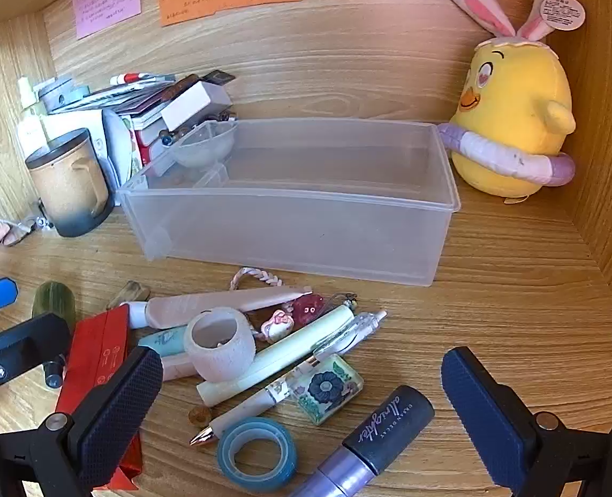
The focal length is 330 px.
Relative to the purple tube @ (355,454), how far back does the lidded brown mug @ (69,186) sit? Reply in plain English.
The depth of the lidded brown mug @ (69,186) minus the depth of the purple tube @ (355,454) comes out to 172 millimetres.
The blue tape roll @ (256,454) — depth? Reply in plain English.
Measured from the camera, the blue tape roll @ (256,454) is 150 millimetres away.
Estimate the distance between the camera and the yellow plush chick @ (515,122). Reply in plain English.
In camera coordinates, the yellow plush chick @ (515,122) has a depth of 238 millimetres.
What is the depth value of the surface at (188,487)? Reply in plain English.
The z-distance from the camera to the surface at (188,487) is 134 millimetres.
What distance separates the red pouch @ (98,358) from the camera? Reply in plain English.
The z-distance from the camera to the red pouch @ (98,358) is 178 millimetres.
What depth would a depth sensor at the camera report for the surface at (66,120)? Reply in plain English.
The distance from the camera to the surface at (66,120) is 321 millimetres.
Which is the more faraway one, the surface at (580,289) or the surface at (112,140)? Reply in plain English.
Depth comparison of the surface at (580,289) and the surface at (112,140): the farther is the surface at (112,140).
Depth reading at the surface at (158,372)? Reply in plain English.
By my estimate, the surface at (158,372) is 98 millimetres from the camera.
